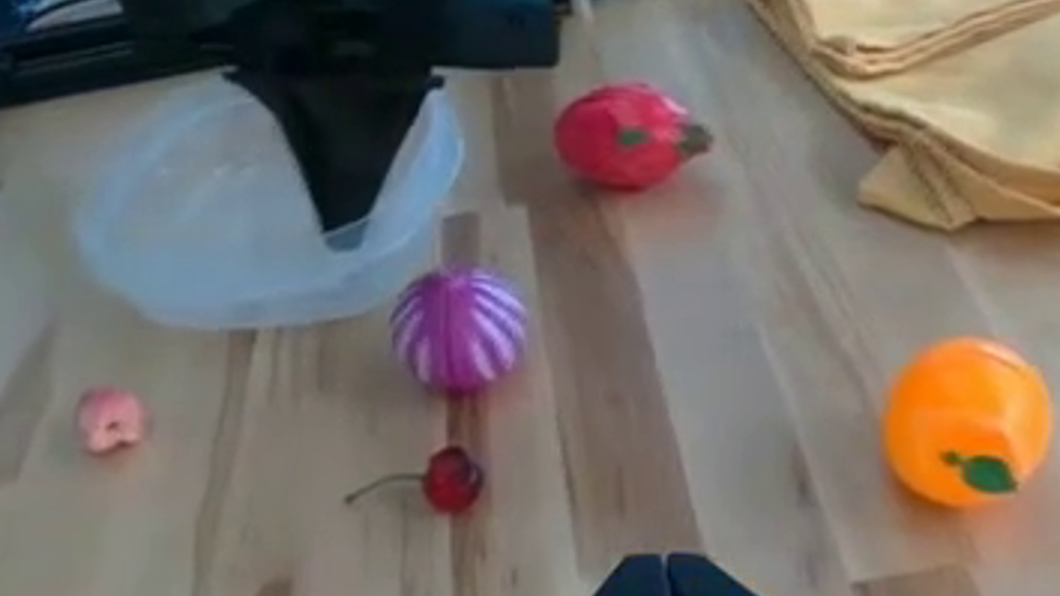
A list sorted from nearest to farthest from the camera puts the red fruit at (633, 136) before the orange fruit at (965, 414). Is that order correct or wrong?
wrong
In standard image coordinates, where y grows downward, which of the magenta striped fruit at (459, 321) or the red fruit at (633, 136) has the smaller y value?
the red fruit
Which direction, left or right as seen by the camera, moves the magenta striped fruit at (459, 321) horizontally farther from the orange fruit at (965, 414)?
left
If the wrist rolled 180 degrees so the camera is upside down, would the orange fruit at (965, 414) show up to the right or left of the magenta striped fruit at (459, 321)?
left
